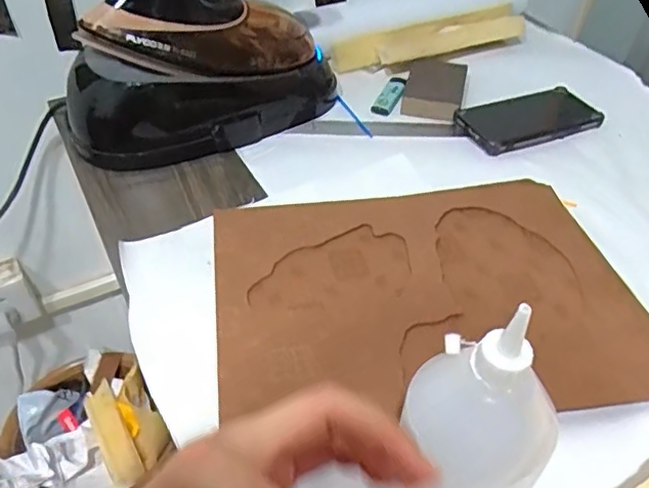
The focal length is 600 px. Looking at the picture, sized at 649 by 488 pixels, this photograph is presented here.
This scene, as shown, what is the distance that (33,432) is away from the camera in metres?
0.929

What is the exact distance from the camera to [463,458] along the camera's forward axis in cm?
30.3

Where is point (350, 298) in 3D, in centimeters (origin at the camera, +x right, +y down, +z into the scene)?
(2.1, 4.5, 49.5)

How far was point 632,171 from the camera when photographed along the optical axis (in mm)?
668

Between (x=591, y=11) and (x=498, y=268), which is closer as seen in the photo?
(x=498, y=268)

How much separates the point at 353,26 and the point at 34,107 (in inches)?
16.82

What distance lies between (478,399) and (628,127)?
55.9 centimetres

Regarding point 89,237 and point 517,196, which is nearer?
point 517,196

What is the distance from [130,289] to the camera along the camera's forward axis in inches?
20.56

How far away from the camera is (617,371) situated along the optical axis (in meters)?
0.465

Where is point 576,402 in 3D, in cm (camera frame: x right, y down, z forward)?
(18.8, 11.8, 44.8)

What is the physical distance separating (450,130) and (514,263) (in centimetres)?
23.8

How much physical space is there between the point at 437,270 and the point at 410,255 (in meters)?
0.026

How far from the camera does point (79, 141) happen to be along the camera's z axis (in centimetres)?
63.5

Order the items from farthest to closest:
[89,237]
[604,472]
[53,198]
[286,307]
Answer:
1. [89,237]
2. [53,198]
3. [286,307]
4. [604,472]

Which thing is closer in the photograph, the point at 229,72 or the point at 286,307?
the point at 286,307

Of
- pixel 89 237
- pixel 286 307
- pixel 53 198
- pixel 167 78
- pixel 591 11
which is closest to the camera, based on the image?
pixel 286 307

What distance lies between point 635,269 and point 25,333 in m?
0.822

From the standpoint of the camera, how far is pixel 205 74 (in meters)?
0.623

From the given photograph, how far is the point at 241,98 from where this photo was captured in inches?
26.55

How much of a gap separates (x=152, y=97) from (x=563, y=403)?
0.475 m

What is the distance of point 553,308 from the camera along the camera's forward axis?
50.2 cm

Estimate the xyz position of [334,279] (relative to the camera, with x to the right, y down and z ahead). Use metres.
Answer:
(0.008, 0.030, 0.503)
